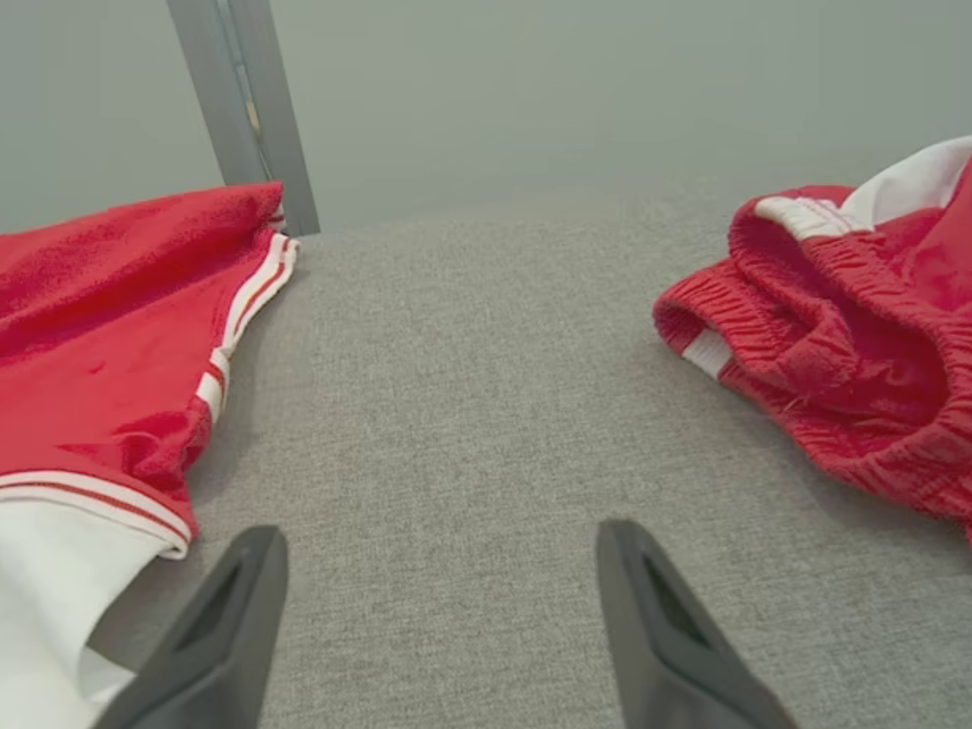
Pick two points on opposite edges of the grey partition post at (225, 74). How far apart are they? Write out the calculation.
Real size ≈ 7.5 cm
Edge pixels: (194, 84), (281, 57)
Apparent size = √((281 - 194)² + (84 - 57)²) = 91 px
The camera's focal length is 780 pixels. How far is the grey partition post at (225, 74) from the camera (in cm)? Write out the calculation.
Depth = focal length · real size / apparent size = 780 · 7.5 / 91 = 64.3 cm
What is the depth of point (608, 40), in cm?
65.3
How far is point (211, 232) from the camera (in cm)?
36.7
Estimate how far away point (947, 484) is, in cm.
18.8
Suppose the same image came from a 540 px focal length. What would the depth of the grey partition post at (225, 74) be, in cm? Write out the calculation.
Depth = focal length · real size / apparent size = 540 · 7.5 / 91 = 44.5 cm
